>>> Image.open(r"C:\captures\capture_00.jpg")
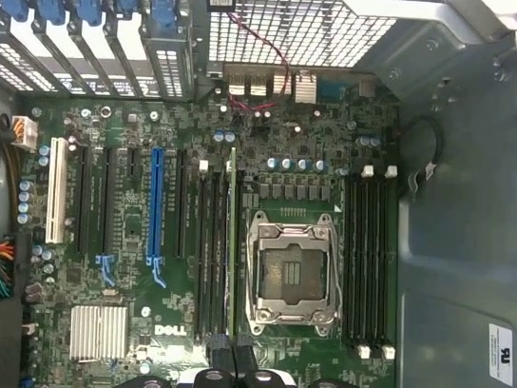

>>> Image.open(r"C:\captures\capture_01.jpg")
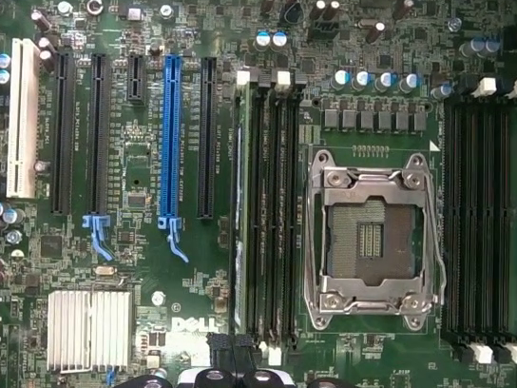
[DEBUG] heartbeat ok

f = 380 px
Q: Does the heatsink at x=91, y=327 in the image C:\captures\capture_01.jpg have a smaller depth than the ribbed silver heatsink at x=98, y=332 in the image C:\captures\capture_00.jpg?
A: yes
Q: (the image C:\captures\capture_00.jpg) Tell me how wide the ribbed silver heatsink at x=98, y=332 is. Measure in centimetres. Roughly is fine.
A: 4cm
